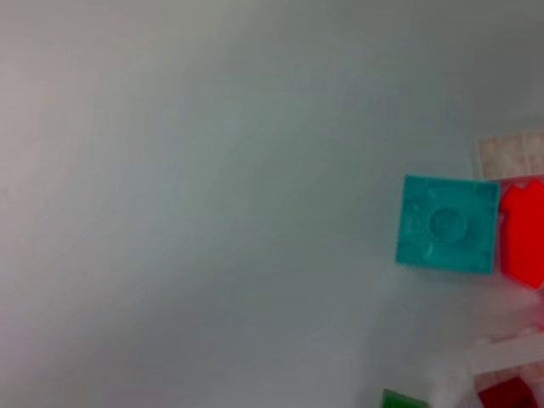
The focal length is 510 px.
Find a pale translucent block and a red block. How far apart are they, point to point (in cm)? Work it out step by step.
Pale translucent block: pixel (509, 153), depth ~ 18.1 cm
Red block: pixel (524, 229), depth ~ 17.2 cm
Offset across the image ~ 2.6 cm
Depth offset = 18.1 - 17.2 = 0.9 cm
Total distance = sqrt(offset across the image**2 + depth offset**2) = sqrt(2.6**2 + 0.9**2) = 2.8 cm
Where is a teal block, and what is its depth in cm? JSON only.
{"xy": [448, 223], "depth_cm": 18.0}
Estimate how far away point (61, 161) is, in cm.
22.6
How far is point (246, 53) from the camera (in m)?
0.214
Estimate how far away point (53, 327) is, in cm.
21.6
